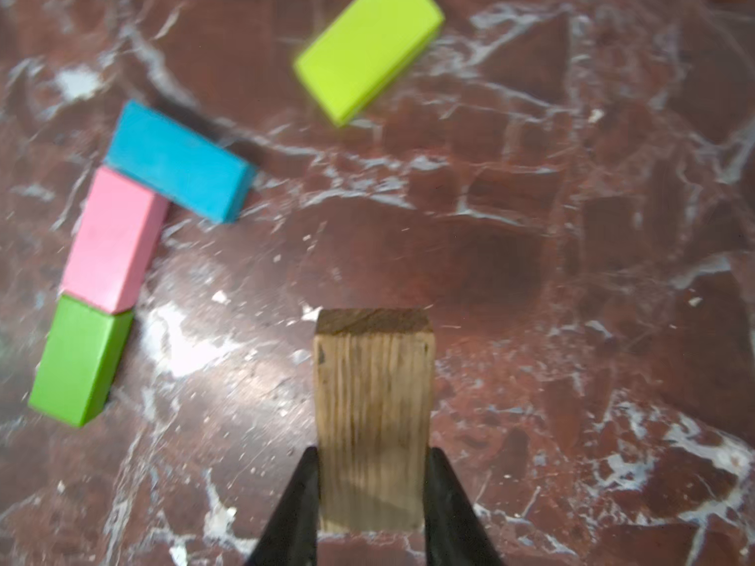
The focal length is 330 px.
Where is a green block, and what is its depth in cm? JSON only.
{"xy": [379, 33], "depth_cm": 14.6}
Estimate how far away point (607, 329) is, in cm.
17.5
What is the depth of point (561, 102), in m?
0.161
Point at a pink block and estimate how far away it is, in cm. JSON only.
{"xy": [125, 211], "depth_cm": 15.7}
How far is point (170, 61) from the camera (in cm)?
16.3
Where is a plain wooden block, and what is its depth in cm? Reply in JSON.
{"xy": [373, 351], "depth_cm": 7.9}
